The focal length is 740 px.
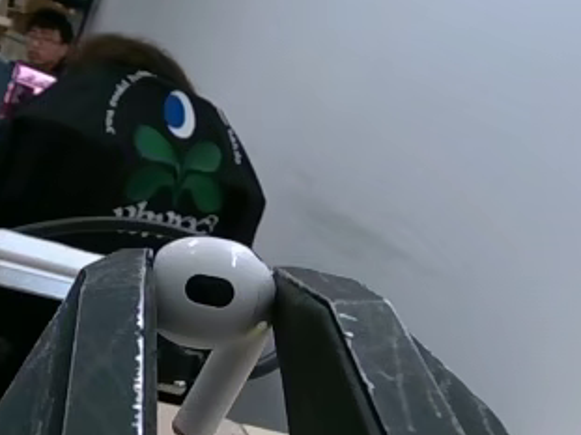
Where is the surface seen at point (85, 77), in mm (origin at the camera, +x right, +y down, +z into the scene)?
(-307, -211, 1083)

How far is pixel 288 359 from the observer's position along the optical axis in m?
0.094

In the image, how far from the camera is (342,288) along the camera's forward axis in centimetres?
8.8

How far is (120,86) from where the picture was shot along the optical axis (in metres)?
1.080

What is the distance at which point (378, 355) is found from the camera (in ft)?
0.240

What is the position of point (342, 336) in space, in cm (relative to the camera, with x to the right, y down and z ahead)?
(0.5, 1.2, 7.5)

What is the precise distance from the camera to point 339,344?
0.075 m

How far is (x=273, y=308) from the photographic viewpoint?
10.4 cm

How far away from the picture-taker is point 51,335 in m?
0.072

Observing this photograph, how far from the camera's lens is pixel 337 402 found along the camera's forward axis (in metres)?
0.073

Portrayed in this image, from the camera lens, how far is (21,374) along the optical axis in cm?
6.9
